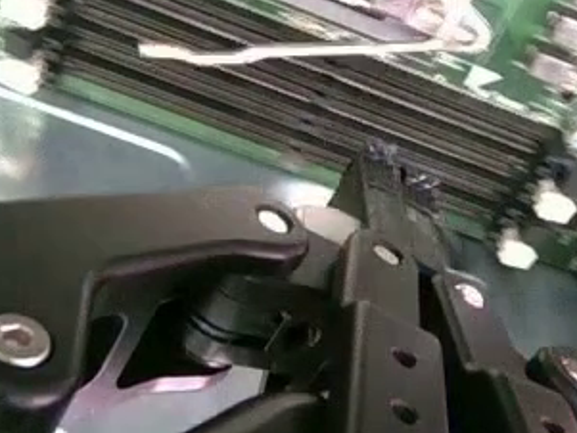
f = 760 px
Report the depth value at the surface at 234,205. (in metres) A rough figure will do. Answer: 0.11 metres
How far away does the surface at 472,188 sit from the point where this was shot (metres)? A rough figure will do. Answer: 0.22 metres
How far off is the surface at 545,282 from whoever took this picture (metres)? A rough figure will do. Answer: 0.24 metres
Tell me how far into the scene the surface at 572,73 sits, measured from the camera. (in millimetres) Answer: 196 millimetres
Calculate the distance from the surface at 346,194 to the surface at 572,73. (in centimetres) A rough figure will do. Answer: 8 centimetres
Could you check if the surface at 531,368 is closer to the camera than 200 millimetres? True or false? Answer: True
